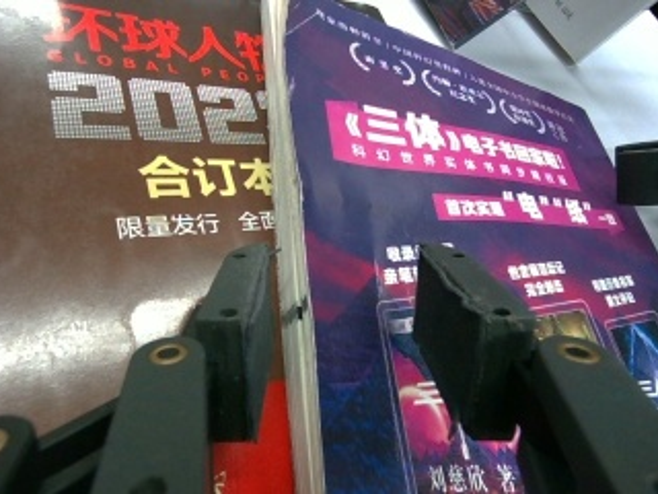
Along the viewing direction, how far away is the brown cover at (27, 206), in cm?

9.6 centimeters

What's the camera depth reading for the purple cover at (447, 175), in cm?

15.5 centimeters

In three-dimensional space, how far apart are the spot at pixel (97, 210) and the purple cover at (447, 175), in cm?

10.9 centimeters

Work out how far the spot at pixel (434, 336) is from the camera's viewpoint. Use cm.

8.7 centimeters

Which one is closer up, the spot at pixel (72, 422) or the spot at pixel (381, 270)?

the spot at pixel (72, 422)

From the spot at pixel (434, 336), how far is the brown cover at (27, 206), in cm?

9.2 centimeters

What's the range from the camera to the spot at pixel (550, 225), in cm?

17.1 centimeters

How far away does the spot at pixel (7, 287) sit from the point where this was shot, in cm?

8.7 centimeters

